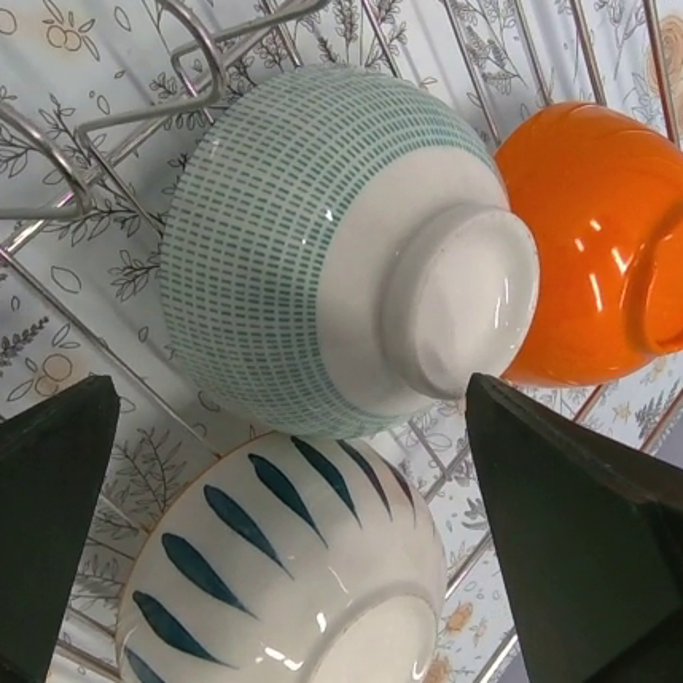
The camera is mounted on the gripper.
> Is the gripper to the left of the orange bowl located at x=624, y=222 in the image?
Yes.
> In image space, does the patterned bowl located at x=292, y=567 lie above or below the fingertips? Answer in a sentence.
The patterned bowl located at x=292, y=567 appears below the fingertips in the image.
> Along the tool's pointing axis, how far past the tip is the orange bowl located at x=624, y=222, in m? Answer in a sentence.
Measured along the approach axis, the fingertips are short of the orange bowl located at x=624, y=222 by 0.070 m.
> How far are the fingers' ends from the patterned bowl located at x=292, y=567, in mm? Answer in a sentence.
The gap between the jaw tips and the patterned bowl located at x=292, y=567 is about 51 mm.
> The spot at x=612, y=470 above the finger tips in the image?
No.
